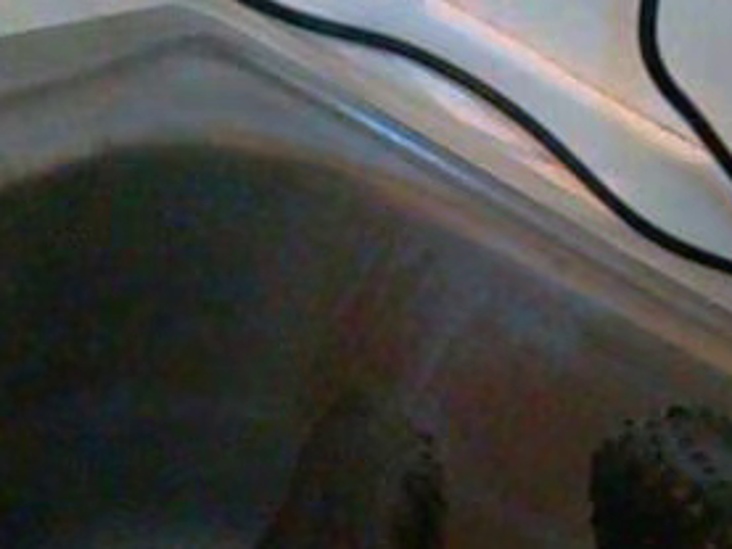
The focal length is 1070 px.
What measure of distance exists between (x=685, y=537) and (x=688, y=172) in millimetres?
353

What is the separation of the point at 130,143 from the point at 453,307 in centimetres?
12.2

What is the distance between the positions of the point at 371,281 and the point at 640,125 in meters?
0.147

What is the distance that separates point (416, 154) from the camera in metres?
0.353

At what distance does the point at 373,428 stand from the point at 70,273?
17.6 centimetres

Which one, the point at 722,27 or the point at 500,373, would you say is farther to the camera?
the point at 722,27

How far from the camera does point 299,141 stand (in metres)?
0.324

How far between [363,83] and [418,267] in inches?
3.75

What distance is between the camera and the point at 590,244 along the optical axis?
0.360m

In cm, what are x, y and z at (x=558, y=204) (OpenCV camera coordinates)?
(7.3, -2.6, 39.8)

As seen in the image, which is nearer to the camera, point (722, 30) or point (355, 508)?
point (355, 508)

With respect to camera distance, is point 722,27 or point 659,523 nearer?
point 659,523

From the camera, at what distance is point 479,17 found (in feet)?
1.398

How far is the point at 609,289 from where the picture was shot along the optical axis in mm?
345

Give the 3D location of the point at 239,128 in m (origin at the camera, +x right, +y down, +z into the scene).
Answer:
(-0.035, -0.041, 0.310)

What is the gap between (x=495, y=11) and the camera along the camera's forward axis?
1.393ft

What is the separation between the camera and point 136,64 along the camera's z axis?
306mm

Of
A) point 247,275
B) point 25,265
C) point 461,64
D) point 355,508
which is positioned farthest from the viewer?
point 461,64

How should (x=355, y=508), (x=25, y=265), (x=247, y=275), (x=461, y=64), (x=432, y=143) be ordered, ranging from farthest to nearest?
1. (x=461, y=64)
2. (x=432, y=143)
3. (x=247, y=275)
4. (x=25, y=265)
5. (x=355, y=508)

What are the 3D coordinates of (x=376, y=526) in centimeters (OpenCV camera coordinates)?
(0.1, 1.9, 7.7)

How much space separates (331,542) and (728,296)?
0.355 meters

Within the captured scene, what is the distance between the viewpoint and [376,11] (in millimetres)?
422

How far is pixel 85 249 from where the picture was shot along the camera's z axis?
0.847ft
